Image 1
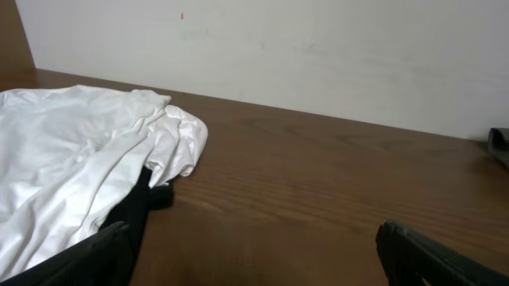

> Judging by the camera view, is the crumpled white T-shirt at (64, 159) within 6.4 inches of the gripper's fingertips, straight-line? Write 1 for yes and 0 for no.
0
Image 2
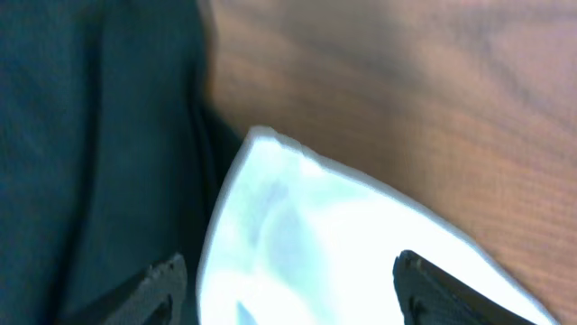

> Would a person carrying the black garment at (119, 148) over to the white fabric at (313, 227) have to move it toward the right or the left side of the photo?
Right.
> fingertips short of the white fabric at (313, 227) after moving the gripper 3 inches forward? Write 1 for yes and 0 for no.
0
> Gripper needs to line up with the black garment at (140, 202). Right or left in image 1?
Left.
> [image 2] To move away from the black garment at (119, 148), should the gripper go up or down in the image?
Down.
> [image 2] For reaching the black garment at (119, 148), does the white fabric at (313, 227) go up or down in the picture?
Up.
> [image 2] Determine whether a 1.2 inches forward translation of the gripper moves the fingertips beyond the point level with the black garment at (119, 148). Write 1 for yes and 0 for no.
0
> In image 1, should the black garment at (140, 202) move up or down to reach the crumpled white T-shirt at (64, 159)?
Up.
